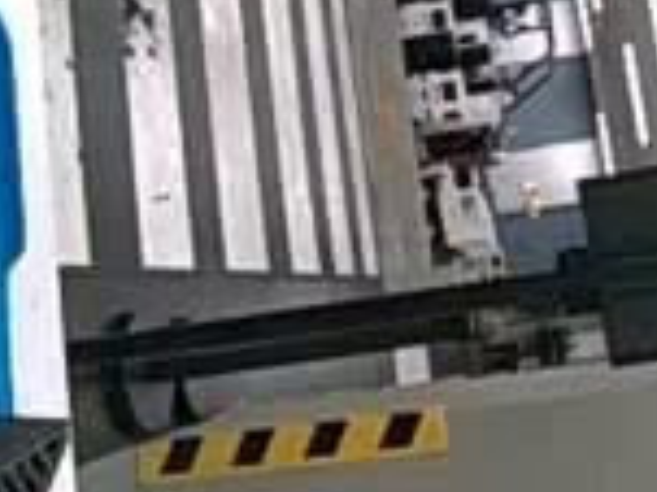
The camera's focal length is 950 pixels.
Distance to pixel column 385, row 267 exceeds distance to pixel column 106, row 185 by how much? 4.62 meters
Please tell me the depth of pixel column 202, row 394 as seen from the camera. 3.02 meters
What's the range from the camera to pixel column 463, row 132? 7.94 meters
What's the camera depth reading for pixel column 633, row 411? 2.27 meters
